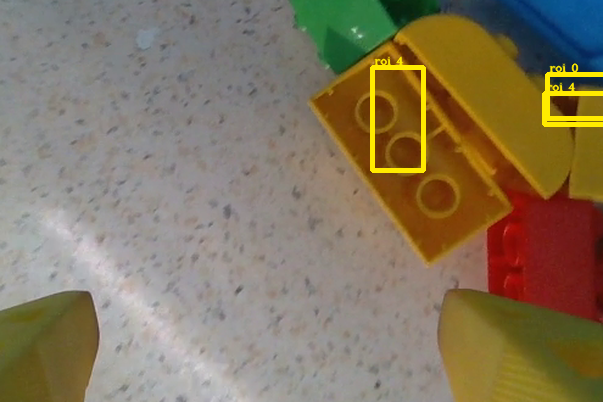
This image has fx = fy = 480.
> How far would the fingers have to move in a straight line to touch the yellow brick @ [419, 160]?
roughly 7.9 cm
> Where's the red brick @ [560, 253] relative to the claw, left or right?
right
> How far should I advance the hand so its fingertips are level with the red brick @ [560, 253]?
roughly 3.7 cm
